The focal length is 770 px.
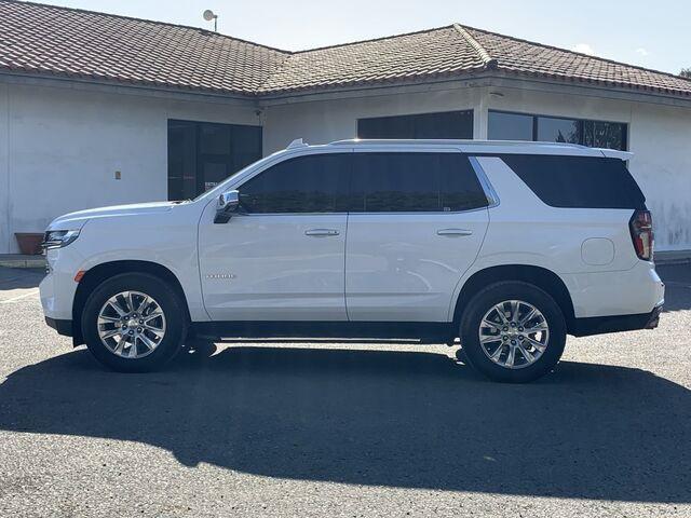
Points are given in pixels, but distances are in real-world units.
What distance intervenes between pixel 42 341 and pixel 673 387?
20.3 feet

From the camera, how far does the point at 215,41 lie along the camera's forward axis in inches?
962

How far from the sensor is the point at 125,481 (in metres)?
4.29

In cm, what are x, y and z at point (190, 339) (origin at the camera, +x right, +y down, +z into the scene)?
(-143, 74, 715)

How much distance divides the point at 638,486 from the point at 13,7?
21.6m

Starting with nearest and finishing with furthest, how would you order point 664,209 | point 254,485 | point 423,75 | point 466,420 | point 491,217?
point 254,485
point 466,420
point 491,217
point 423,75
point 664,209

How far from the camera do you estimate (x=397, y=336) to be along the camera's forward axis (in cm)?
667

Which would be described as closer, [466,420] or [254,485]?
[254,485]

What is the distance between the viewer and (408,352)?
812 centimetres

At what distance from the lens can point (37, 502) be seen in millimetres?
3971

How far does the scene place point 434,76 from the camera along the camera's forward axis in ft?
51.4

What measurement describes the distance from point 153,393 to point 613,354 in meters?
4.64

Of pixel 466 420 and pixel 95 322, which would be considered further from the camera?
pixel 95 322

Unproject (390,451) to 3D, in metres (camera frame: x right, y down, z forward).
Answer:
(0.28, 1.20, 4.82)

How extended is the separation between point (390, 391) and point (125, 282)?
8.11 ft

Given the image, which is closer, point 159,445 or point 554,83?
point 159,445

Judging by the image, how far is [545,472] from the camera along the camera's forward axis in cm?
451

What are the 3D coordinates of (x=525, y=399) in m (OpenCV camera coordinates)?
(1.42, 1.11, 6.10)

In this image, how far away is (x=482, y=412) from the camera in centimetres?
571

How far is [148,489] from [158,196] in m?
15.3

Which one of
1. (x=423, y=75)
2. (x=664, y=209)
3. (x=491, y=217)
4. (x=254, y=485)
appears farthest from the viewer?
(x=664, y=209)

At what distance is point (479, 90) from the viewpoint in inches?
640

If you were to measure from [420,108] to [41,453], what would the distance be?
45.3ft
